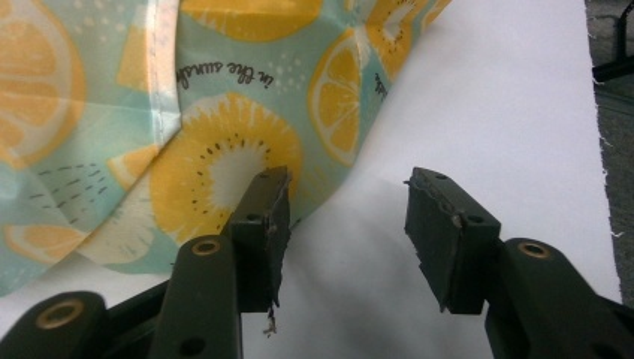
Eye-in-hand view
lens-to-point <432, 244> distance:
8.1 cm
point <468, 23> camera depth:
19.3 cm
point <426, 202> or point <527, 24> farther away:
point <527, 24>
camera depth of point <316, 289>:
10.6 cm
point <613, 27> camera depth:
123.7 cm
